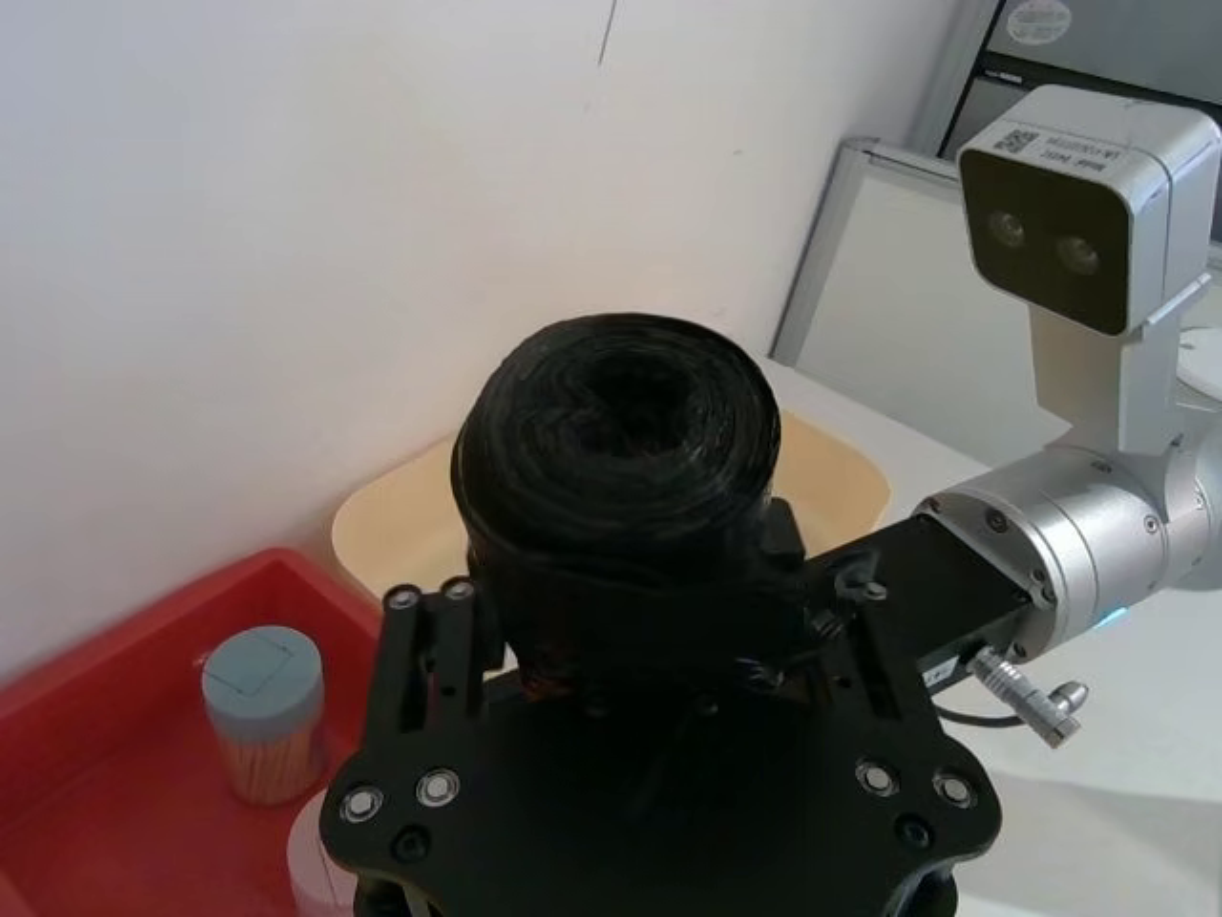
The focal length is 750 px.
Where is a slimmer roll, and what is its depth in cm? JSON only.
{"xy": [642, 469], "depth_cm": 10.3}
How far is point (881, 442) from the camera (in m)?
0.81
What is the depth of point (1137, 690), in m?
0.56
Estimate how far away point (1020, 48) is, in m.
0.82
